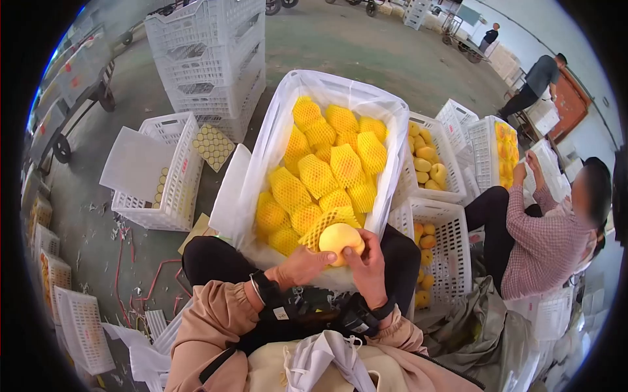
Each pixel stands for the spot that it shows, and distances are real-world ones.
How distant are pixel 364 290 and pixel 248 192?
1.120 feet

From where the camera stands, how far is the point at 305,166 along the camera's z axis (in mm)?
522

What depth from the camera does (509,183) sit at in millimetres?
679

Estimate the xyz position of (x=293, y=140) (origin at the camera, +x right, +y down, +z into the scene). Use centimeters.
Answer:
(-8.4, -15.2, 54.5)

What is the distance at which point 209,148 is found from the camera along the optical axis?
0.779 metres

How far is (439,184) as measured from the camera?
2.747 ft

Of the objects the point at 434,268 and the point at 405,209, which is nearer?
the point at 405,209

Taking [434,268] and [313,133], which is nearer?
[313,133]

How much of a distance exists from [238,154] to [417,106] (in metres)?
1.549

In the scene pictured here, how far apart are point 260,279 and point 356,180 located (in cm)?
35.2

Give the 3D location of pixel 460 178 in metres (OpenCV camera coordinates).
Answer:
(0.643, -0.075, 0.782)

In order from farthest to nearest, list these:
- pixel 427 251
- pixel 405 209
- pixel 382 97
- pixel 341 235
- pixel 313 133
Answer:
pixel 427 251, pixel 405 209, pixel 313 133, pixel 382 97, pixel 341 235

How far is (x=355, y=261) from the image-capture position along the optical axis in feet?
1.054

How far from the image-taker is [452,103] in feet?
3.551

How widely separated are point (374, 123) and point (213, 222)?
53.2 centimetres

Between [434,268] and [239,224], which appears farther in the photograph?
[434,268]

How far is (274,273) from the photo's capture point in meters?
0.312

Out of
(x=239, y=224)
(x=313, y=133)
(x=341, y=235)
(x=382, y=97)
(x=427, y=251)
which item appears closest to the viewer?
(x=341, y=235)

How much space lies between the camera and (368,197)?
0.538m

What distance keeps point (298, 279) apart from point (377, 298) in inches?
5.64

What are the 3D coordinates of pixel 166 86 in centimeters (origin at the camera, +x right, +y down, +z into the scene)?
(-67.8, -47.0, 56.5)

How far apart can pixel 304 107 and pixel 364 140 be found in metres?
0.209

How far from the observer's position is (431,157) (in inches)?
34.04
